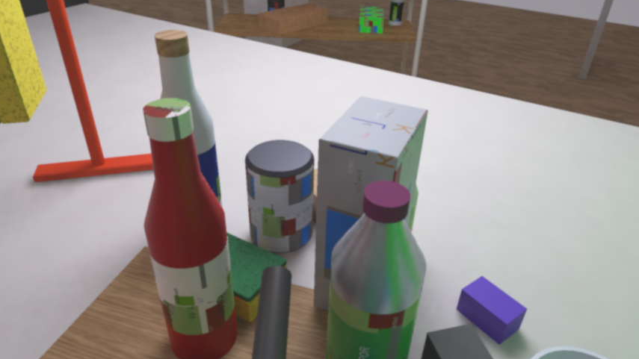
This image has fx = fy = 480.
Which one is closer up, the can at (280, 195) or the bottle at (375, 283)? the bottle
What depth does the camera see the block at (491, 309) at? No need to be exact. 44 centimeters
Say which is nearer to the lens: point (625, 265) or point (190, 331). point (190, 331)
what depth is point (470, 313) at
No need to be exact. 46 centimeters
Please estimate how far the bottle at (375, 283) lies from point (440, 317). No need to be exact. 19 centimeters
